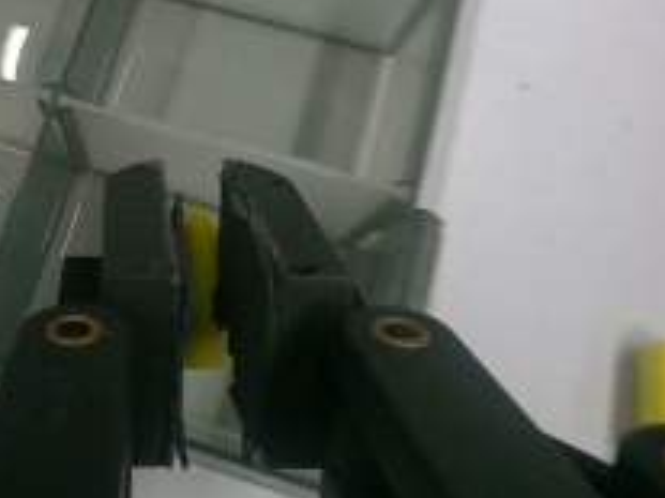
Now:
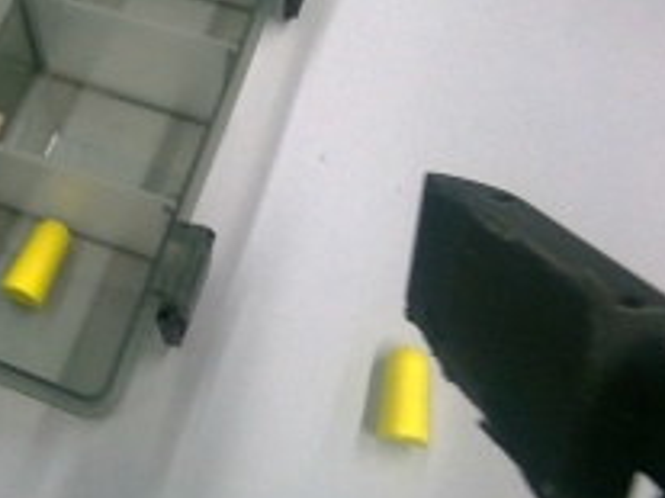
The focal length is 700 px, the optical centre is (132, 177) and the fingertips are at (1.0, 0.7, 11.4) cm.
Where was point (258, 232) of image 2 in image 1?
[453, 192]
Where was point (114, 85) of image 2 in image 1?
[245, 2]
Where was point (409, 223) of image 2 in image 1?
[649, 170]
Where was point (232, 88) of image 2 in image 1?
[450, 11]
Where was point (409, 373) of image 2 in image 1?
out of view
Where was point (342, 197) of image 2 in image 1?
[557, 140]
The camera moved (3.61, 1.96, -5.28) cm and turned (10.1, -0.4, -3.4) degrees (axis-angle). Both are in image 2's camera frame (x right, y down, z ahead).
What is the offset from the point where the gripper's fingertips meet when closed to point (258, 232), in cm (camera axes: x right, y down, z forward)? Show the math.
Same point in image 1: (453, 192)
Lens distortion: small
Corrected for the turn = (453, 192) rotated by (-10.1, 0.4, 3.4) degrees = (461, 337)
Disparity in x = 461 - 258 = 203 px
Pixels from centre = 461 - 132 = 329 px
Depth = (focal length * move right - pixels from centre * move ahead) / disparity = (700 * 3.61 - 329 * (-5.28)) / 203 = (2527 - (-1737.12)) / 203 = 4264.12 / 203 = 21.0 cm
Right of the camera = (x - centre x) * depth / focal length = (258 - 132) * 21.0 / 700 = 3.8 cm
Down from the camera = (y - centre y) * depth / focal length = (232 - 177) * 21.0 / 700 = 1.6 cm
Offset = (right, down, depth) - fingertips = (3.8, 1.6, 21.0) - (1.0, 0.7, 11.4) = (2.8, 0.9, 9.6) cm
Between the fingers? no
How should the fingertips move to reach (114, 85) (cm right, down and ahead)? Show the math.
Same point in image 1: (245, 2)
Lens distortion: small
Corrected for the turn = (245, 2) rotated by (-10.1, 0.4, 3.4) degrees = (253, 136)
Disparity in x = 253 - 114 = 139 px
Pixels from centre = 253 - 132 = 121 px
Depth = (focal length * move right - pixels from centre * move ahead) / disparity = (700 * 3.61 - 121 * (-5.28)) / 139 = (2527 - (-638.88)) / 139 = 3165.88 / 139 = 22.8 cm
Right of the camera = (x - centre x) * depth / focal length = (114 - 132) * 22.8 / 700 = -0.6 cm
Down from the camera = (y - centre y) * depth / focal length = (85 - 177) * 22.8 / 700 = -3.0 cm
Offset = (right, down, depth) - fingertips = (-0.6, -3.0, 22.8) - (1.0, 0.7, 11.4) = (-1.6, -3.7, 11.4) cm
Between the fingers? no
